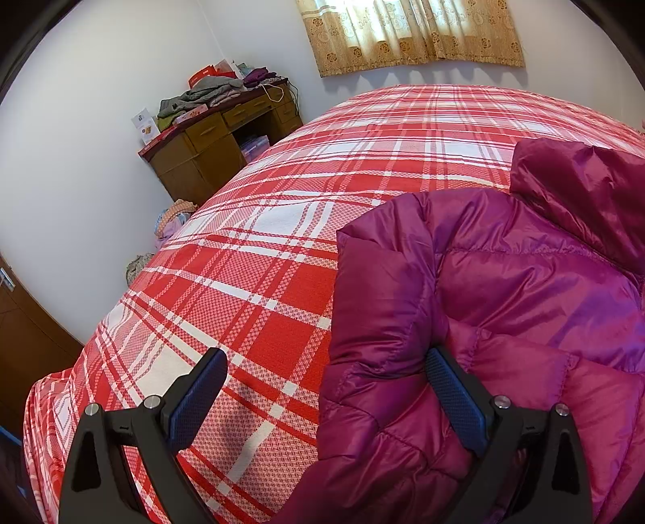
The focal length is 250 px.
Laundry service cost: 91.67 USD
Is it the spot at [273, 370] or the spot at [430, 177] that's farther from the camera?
The spot at [430, 177]

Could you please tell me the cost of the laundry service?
91.67 USD

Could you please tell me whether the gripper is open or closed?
The gripper is open.

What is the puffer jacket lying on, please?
A bed with a checked cover

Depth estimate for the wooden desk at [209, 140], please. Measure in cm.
113.8 cm

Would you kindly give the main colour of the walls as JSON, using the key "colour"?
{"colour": "white"}

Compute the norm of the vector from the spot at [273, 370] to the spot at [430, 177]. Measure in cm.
19.8 cm

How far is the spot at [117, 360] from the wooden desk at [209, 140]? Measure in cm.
138.2 cm

